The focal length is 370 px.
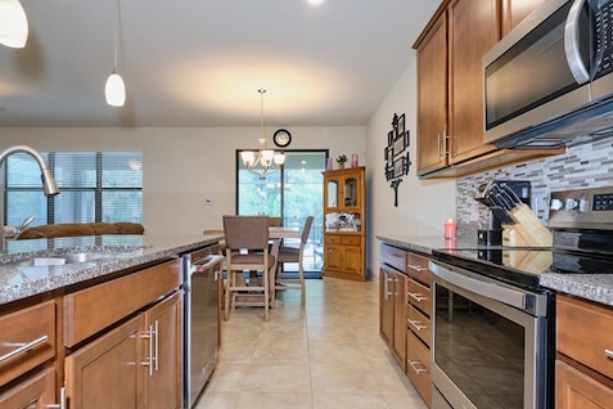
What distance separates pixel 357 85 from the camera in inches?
182

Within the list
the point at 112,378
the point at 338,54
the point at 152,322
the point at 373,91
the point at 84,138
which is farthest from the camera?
the point at 84,138

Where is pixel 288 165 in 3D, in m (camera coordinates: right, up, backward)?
(-0.32, 0.70, -6.66)

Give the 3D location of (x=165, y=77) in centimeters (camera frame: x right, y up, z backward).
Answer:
(-165, 147, -434)

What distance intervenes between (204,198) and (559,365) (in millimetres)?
6316

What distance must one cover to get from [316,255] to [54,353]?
587 cm

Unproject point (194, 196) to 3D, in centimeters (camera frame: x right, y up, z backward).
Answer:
(-203, 14, -666)

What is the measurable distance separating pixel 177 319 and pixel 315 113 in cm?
470

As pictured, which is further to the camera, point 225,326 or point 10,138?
point 10,138

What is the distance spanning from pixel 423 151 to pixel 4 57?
170 inches

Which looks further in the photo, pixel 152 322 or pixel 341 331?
pixel 341 331

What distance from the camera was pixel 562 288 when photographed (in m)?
0.82

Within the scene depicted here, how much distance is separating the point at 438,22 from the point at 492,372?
211 centimetres

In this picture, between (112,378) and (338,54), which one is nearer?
(112,378)

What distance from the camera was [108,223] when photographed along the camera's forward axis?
20.5ft

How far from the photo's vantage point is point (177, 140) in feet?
21.9

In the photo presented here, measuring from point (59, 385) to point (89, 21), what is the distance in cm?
326

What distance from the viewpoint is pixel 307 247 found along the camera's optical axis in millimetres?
6597

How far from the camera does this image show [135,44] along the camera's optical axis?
3503 mm

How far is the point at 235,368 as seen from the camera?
2.39 meters

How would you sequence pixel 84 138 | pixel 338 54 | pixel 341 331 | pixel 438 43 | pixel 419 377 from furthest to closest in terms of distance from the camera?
pixel 84 138
pixel 338 54
pixel 341 331
pixel 438 43
pixel 419 377

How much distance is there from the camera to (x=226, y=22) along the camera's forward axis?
3.13 m

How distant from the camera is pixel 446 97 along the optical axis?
7.49 ft
